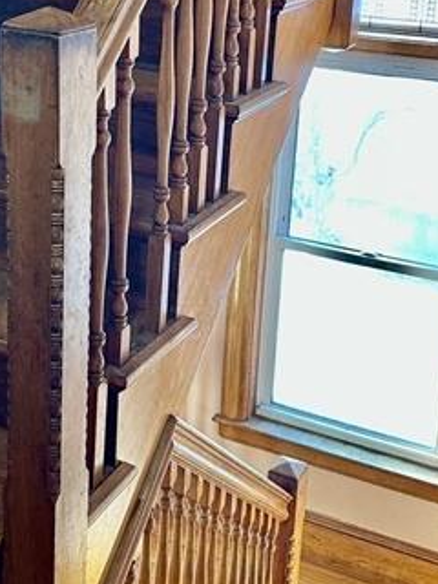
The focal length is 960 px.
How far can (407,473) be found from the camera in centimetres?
403

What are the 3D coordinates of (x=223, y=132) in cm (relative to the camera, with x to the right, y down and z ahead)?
(1, -33, 195)

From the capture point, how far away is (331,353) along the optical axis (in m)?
4.19

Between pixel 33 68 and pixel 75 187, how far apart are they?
19 centimetres

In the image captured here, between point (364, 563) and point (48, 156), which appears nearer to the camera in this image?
point (48, 156)

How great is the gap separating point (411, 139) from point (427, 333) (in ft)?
2.57

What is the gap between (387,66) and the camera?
360cm

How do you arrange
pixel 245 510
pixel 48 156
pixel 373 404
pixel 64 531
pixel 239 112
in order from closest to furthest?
pixel 48 156 → pixel 64 531 → pixel 239 112 → pixel 245 510 → pixel 373 404

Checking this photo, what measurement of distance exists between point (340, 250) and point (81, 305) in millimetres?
2610

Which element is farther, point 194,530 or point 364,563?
point 364,563

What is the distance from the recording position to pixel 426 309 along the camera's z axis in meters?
3.90

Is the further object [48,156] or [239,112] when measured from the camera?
[239,112]

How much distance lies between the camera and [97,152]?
1.45 m

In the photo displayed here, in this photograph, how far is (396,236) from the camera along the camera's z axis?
12.7 feet

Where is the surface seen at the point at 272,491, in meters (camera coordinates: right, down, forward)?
(0.15, 0.55, 2.76)

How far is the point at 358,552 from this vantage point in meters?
4.20

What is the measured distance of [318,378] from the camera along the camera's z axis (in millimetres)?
4255

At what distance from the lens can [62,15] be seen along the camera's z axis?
129 centimetres

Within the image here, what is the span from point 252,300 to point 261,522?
1.51 m

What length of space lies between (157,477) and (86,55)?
0.91 meters

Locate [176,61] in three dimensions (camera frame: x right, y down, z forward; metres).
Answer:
(-0.08, -0.41, 1.68)

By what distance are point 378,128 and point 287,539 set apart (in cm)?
161

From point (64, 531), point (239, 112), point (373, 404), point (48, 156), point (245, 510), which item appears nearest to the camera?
point (48, 156)
